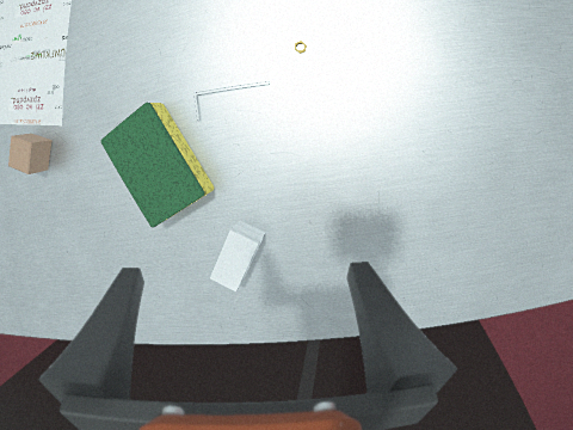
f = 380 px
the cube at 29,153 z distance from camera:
32.2 cm
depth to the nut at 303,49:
29.3 cm
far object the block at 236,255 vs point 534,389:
Point 534,389
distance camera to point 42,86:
33.8 cm
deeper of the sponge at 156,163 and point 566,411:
Point 566,411
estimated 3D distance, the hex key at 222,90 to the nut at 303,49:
7.9 cm
